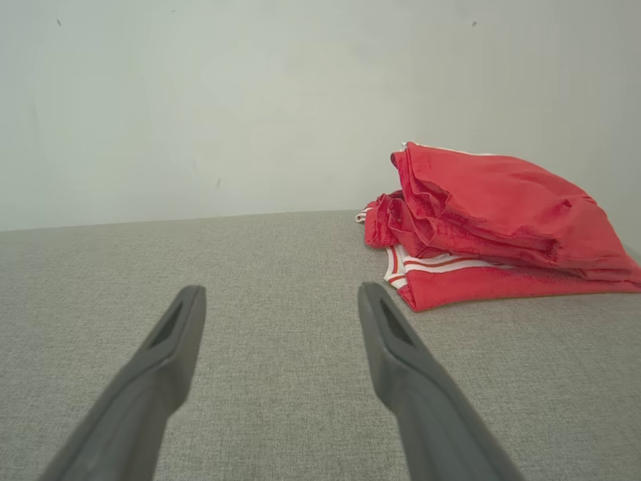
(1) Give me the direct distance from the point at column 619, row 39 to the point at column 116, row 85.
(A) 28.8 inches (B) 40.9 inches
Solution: A
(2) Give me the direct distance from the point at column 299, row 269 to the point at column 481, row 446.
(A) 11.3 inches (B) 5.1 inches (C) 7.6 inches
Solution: A
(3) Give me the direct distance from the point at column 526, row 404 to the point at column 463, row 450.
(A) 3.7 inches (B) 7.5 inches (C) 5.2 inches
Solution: B
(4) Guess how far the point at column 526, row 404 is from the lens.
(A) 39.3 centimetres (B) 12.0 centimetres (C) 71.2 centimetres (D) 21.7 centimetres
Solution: D
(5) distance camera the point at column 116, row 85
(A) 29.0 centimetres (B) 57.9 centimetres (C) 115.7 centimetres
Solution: B
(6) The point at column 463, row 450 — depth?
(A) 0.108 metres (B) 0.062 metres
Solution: B
